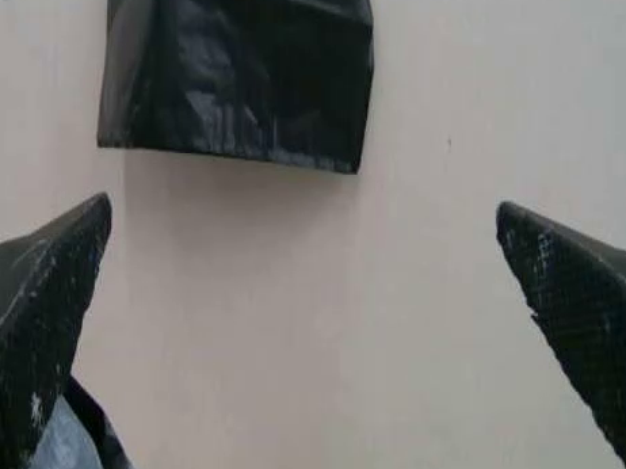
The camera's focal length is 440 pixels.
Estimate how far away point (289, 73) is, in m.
0.41
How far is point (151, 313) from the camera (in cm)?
51.9
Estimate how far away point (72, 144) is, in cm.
50.7
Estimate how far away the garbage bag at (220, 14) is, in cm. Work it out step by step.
Physical size: about 24.7 cm
Edges: (108, 7), (371, 24)
Size in the image = sqrt((371 - 108)^2 + (24 - 7)^2) = 264 px
Distance from the camera = focal length * physical size / size in the image = 440 * 24.7 / 264 = 41.2 cm
